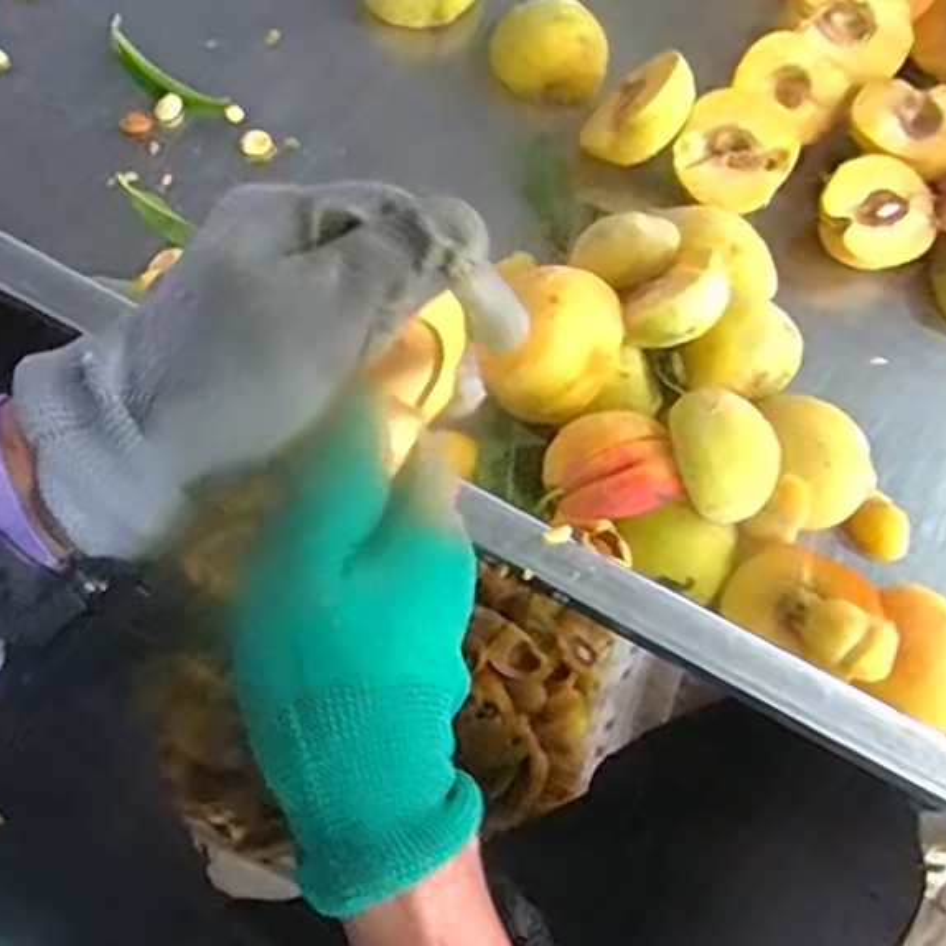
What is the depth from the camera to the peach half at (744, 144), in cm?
46.6
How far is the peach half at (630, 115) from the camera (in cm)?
47.0
